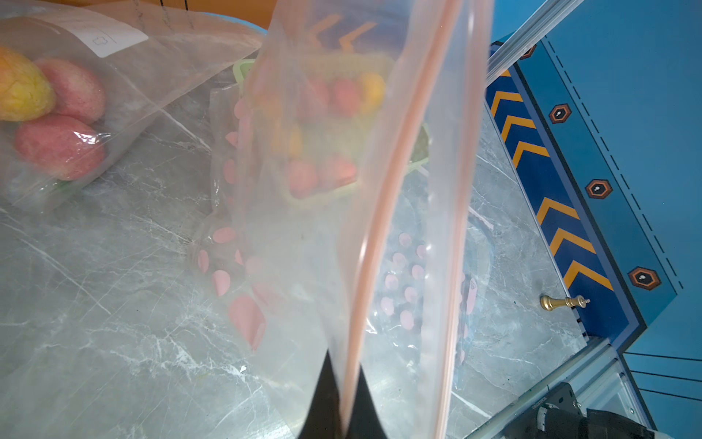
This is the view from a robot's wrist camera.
Q1. How far is the spot at pixel (108, 126) from where the picture was taken in centimeters? Round it.
A1. It's roughly 33 cm from the lens.

Q2. Estimate the camera's range to the spot at pixel (182, 320). Answer in centimeters. Round it.
A2. Approximately 30 cm.

Q3. What's the distance to the spot at pixel (117, 198) from the camera position in centimeters? Round it.
A3. The camera is 31 cm from the spot at pixel (117, 198).

